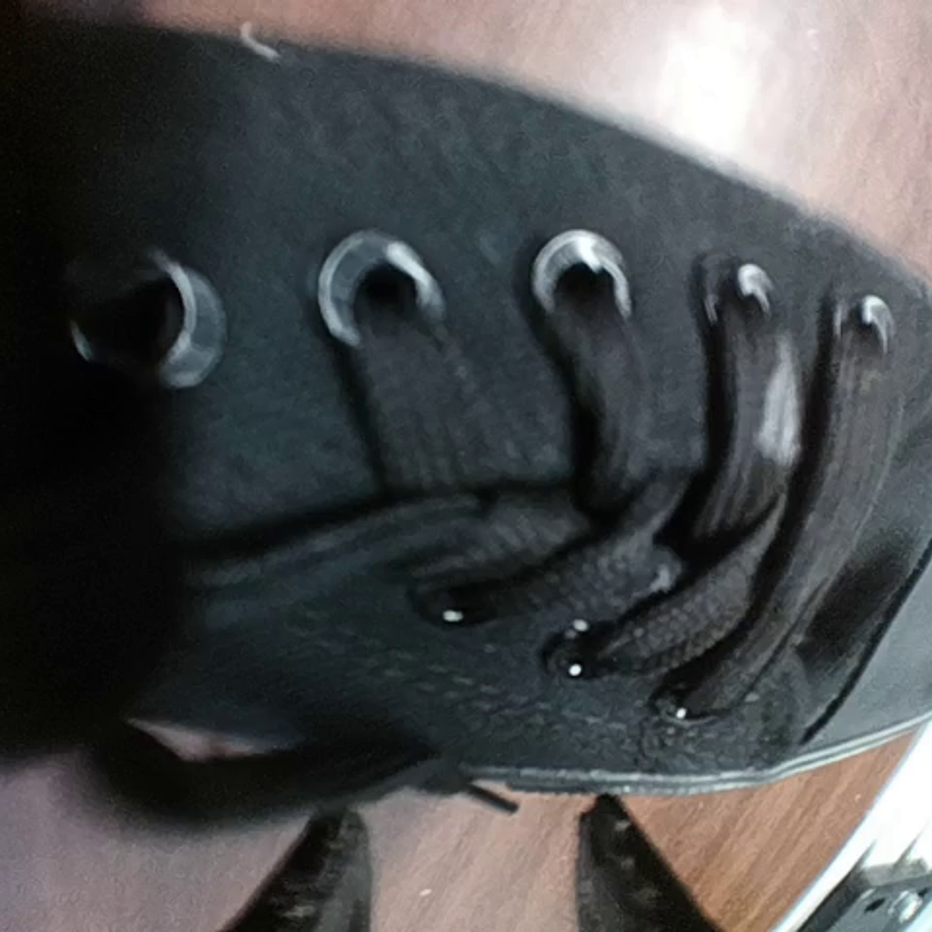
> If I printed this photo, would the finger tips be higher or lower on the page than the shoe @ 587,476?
Lower.
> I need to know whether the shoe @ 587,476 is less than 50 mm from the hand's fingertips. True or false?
False.
